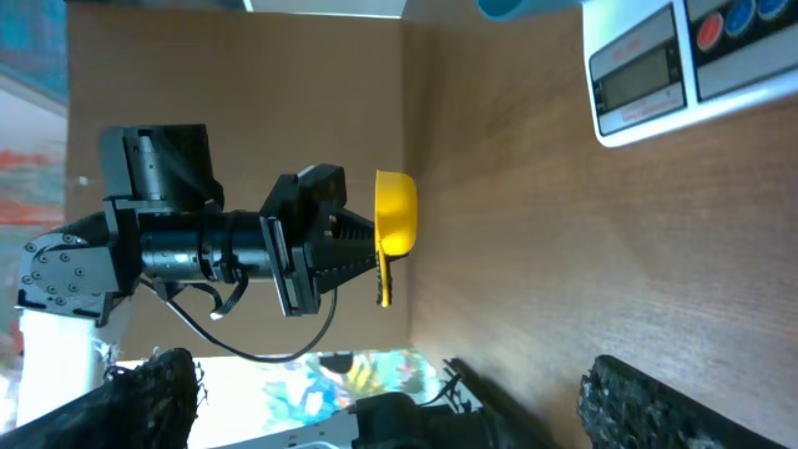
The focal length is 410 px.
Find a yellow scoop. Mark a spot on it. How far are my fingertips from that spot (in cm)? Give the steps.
Where the fingertips would meet: pixel (394, 372), depth: about 9.5 cm
Yellow scoop: pixel (394, 188), depth: about 29.4 cm
Forward = object depth - fingertip depth = 29.4 - 9.5 = 19.9 cm
Right of the fingertips: about 0.0 cm
Down from the fingertips: about -6.0 cm
Straight-line distance = sqrt(forward^2 + right^2 + down^2) = sqrt(19.9^2 + 0.0^2 + (-6.0)^2) = 20.8 cm
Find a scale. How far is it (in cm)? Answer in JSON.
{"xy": [691, 60], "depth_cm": 20.5}
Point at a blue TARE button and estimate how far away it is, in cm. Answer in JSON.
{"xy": [738, 23], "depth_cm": 18.0}
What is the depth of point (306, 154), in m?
0.974
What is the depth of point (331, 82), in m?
0.988
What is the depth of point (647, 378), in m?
0.078
